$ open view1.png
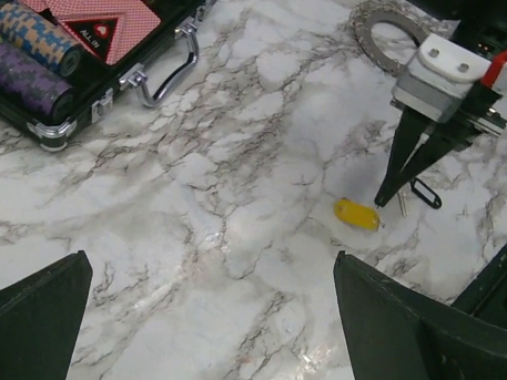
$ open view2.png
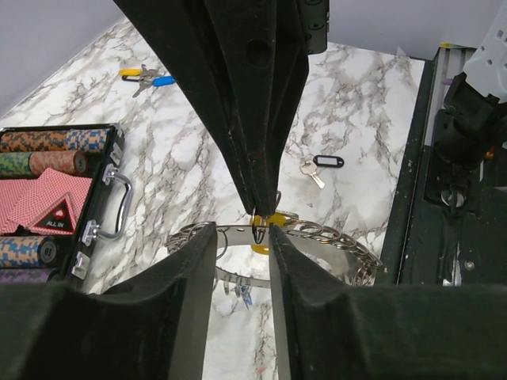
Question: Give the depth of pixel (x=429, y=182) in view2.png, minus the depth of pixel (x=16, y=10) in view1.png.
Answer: 8.8 centimetres

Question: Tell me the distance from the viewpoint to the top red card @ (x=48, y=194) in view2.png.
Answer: ~43.7 centimetres

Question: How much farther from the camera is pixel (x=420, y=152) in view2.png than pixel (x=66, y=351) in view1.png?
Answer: 37.4 centimetres

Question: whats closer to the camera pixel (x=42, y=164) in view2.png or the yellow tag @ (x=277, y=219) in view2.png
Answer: the yellow tag @ (x=277, y=219) in view2.png

